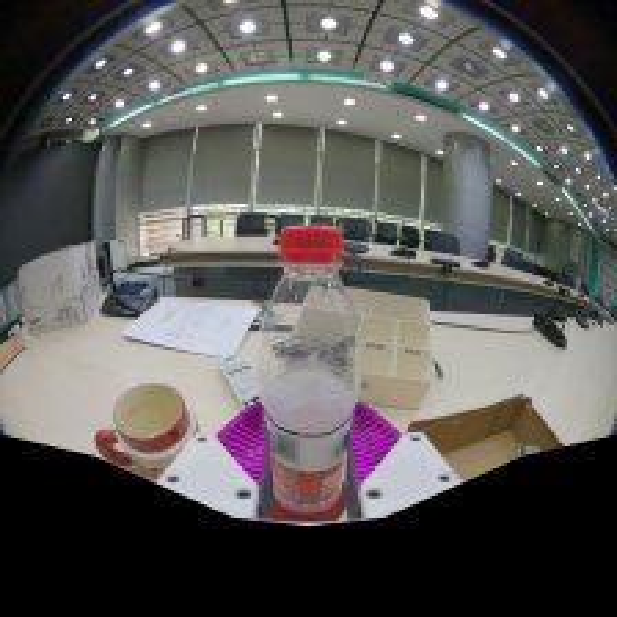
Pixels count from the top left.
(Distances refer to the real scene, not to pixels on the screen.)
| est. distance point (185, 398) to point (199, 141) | 545.4 cm. |
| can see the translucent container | Yes. |
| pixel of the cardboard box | (491, 433) |
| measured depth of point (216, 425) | 26.8 cm. |
